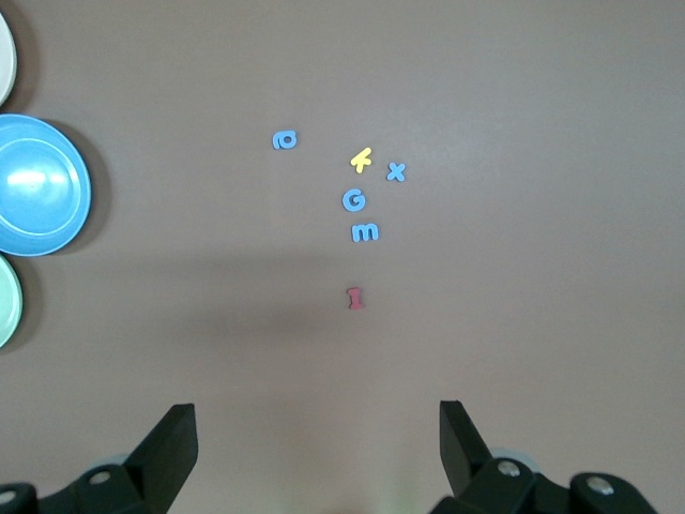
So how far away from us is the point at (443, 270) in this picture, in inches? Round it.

The z-distance from the camera to the point at (443, 270) is 24 in.

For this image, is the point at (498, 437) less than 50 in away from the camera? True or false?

True.

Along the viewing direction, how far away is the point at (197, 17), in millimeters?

The distance between the lens and the point at (197, 17) is 565 mm.

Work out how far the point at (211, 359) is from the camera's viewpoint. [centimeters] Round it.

Along the camera's viewing axis, the point at (211, 359) is 64 cm out.

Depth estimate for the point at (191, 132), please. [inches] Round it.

The point at (191, 132) sits 23 in from the camera.

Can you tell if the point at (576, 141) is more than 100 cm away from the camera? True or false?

False.

